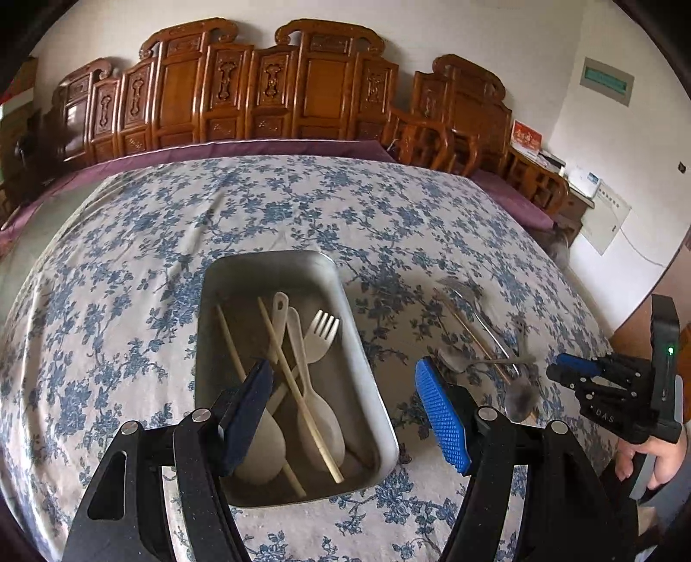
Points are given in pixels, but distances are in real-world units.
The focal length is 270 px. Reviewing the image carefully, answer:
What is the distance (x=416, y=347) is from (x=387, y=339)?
0.032 metres

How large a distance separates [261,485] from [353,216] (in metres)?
0.381

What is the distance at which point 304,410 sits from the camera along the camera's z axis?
17.8 centimetres

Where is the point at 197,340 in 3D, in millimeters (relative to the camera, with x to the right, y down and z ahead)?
(-105, 33, 166)

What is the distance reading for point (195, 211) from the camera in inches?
14.39

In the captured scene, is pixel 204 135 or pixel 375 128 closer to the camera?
pixel 204 135

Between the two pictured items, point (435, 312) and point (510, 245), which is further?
point (510, 245)

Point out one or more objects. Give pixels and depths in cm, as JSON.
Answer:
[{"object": "flowered cloth", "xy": [130, 268], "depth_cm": 26.3}, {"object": "metal tray", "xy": [367, 368], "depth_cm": 17.8}]

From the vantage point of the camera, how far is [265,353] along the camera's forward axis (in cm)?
22.6

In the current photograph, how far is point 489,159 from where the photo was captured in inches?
50.70

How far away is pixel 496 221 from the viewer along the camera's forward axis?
532 mm

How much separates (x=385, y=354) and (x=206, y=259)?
9.37 inches

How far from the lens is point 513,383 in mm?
245

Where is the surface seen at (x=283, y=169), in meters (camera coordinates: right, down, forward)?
(-0.133, -0.268, 0.514)

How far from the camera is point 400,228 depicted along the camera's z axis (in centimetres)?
41.6

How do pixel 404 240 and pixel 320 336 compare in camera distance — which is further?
pixel 404 240

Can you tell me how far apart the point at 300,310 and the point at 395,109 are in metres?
1.186

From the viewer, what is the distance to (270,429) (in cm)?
16.5
